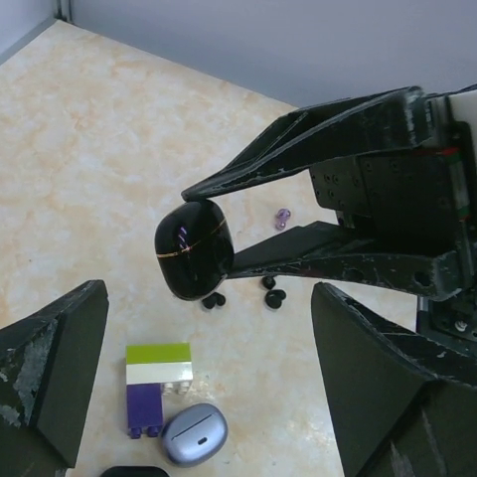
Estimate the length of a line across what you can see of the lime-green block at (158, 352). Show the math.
Physical size ≈ 6.2 cm
Edge pixels: (126, 354), (189, 352)
Size in the image = √((189 − 126)² + (354 − 352)²) = 63 px
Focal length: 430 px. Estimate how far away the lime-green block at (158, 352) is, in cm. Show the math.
Depth = focal length × physical size / size in the image = 430 × 6.2 / 63 = 42.3 cm
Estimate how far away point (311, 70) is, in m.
0.771
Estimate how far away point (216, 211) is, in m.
0.220
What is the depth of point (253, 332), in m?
0.491
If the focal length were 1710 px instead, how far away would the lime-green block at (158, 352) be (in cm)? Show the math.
Depth = focal length × physical size / size in the image = 1710 × 6.2 / 63 = 168.3 cm
